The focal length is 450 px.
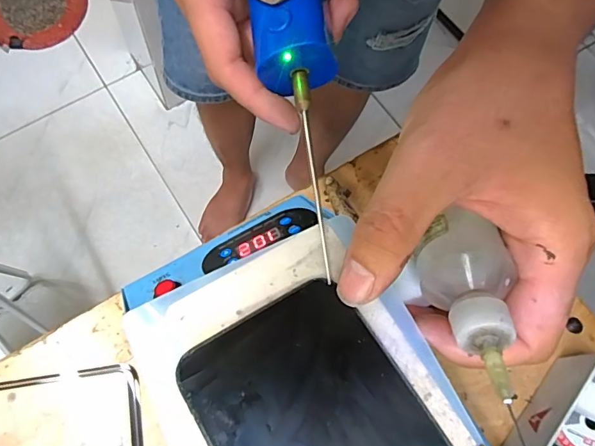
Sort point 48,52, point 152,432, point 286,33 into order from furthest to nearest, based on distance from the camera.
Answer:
point 48,52 > point 152,432 > point 286,33

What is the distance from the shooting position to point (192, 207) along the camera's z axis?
1088 mm

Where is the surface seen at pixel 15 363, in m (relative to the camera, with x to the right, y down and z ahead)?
(-0.195, 0.097, 0.287)

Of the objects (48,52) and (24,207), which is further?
(48,52)

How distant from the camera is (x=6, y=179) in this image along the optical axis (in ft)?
3.449

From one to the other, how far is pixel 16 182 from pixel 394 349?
1152 mm

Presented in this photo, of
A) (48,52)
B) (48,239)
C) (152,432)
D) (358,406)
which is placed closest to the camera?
(358,406)

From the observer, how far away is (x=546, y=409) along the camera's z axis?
0.286m

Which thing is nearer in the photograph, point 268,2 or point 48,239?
point 268,2

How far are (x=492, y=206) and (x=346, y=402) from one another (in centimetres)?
9.1

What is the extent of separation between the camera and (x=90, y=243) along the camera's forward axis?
103.4cm

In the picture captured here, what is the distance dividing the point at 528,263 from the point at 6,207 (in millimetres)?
1170

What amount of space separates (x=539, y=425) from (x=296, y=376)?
7.52 inches

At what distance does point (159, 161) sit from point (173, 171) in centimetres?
4.9

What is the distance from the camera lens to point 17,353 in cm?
29.0

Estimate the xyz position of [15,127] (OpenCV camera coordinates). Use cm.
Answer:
(-73.4, -24.8, 110.8)

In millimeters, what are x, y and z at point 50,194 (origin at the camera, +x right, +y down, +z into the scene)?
(-613, -70, 1062)

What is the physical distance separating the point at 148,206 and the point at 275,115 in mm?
930

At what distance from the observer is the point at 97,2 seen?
4.108 ft

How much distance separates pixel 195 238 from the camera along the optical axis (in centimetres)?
106.4

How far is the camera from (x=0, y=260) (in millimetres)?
982

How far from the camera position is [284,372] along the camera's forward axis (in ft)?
0.552

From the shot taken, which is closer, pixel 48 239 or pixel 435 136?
pixel 435 136
